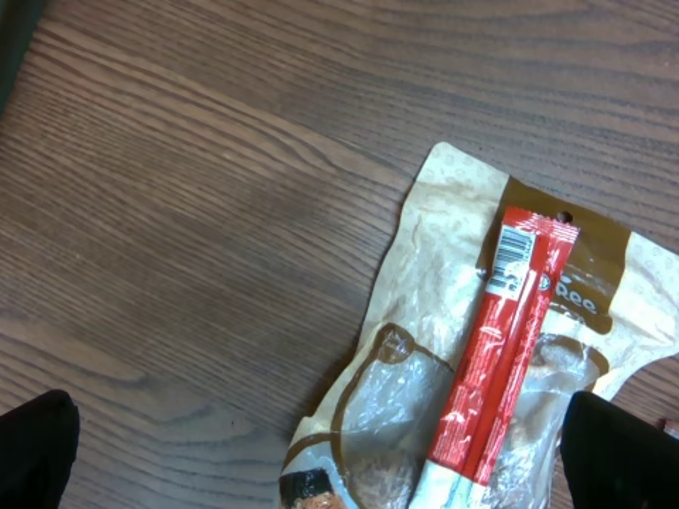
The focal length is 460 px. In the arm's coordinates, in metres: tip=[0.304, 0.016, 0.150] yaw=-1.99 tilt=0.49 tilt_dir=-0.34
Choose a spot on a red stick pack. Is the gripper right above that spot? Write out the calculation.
Red stick pack: at (536, 239)
Going straight down, the gripper lands at: (324, 327)
Gap right in the image ≈ 0.099 m
Gap up in the image ≈ 0.046 m
Image right, in the arm's axes = (cos(yaw), sin(yaw)) = (cos(-1.99), sin(-1.99)) = (-0.407, -0.913)
Image up, in the arm's axes = (-sin(yaw), cos(yaw)) = (0.913, -0.407)
Move = gap right × image right + gap up × image up = 0.099 × (-0.407, -0.913) + 0.046 × (0.913, -0.407) = (0.002, -0.109) m
Target = tip + move = (0.304, 0.016) + (0.002, -0.109) = (0.306, -0.093) m
Distance to move = √(0.002² + (-0.109)²) = 0.109 m
Lined up (within 0.02 m)? 0.109 ≥ 0.02, so no
